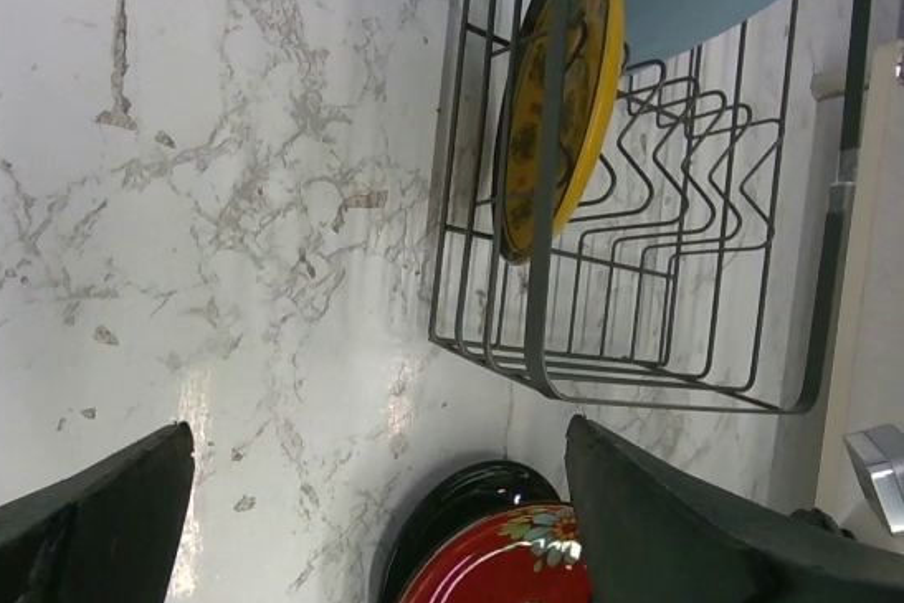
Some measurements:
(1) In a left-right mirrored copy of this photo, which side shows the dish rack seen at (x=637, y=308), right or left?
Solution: left
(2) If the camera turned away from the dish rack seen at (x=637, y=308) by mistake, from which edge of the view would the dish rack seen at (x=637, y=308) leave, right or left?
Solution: right
